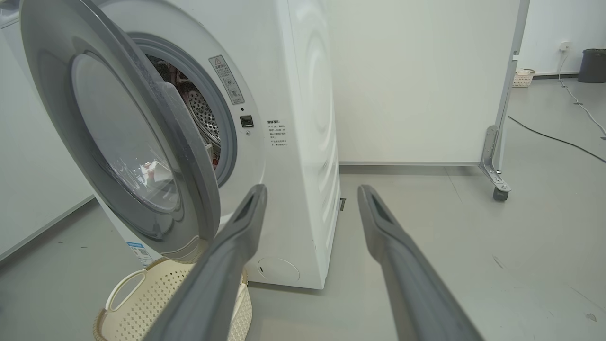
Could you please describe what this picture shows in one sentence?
A two-fingered gripper faces a white front-loading washing machine with its door open, with a cream basket on the grey floor beneath the door and a white panel on a wheeled stand behind.
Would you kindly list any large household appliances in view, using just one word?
Washer
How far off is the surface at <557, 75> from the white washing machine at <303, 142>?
Looks like 125.4 in.
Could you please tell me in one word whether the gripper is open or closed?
Open
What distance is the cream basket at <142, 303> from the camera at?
20.9 in.
